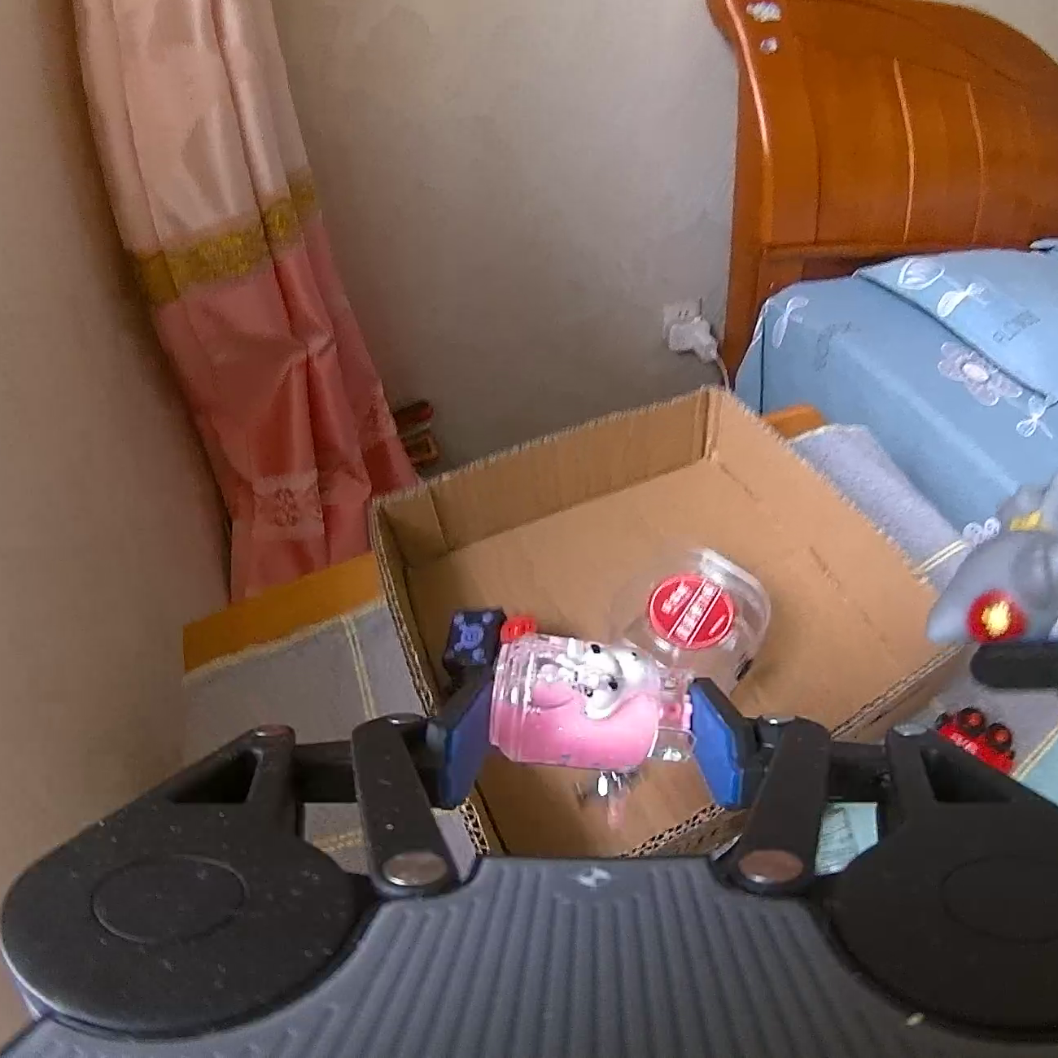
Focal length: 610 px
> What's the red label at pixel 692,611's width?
The red label at pixel 692,611: about 4.4 centimetres.
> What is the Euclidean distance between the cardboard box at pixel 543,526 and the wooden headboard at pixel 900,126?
Around 108.1 centimetres.
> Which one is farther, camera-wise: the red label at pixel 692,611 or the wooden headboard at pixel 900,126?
The wooden headboard is further away.
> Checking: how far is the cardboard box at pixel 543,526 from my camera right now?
About 41.3 centimetres from the camera.
